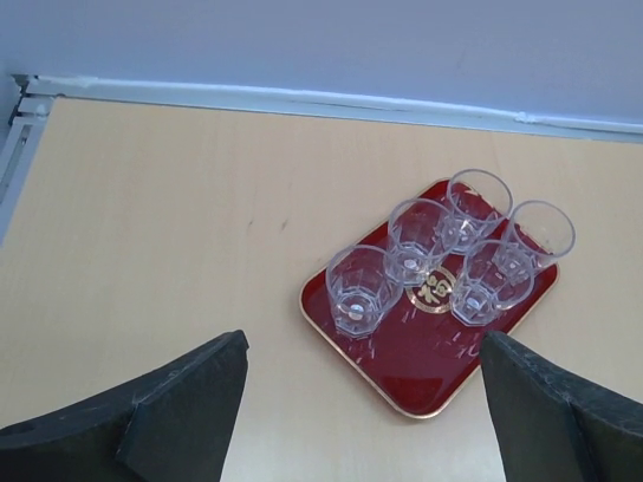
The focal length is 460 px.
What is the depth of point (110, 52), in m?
0.508
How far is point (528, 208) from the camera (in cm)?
49.5
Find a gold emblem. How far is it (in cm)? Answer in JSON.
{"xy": [429, 298], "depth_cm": 45.3}
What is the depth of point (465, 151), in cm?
56.0
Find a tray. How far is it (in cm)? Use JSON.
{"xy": [419, 357], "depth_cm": 42.1}
